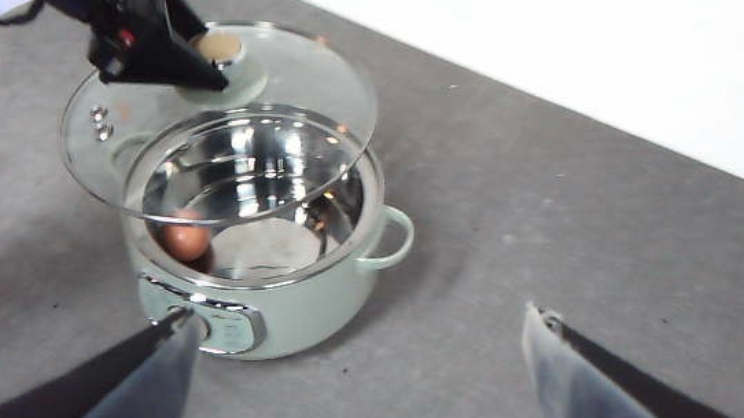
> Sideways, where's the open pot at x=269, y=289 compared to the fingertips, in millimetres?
83 millimetres to the left
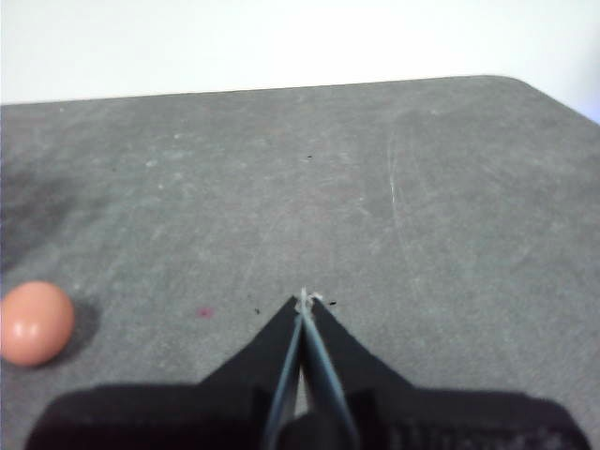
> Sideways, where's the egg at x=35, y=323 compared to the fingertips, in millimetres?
159 millimetres to the left
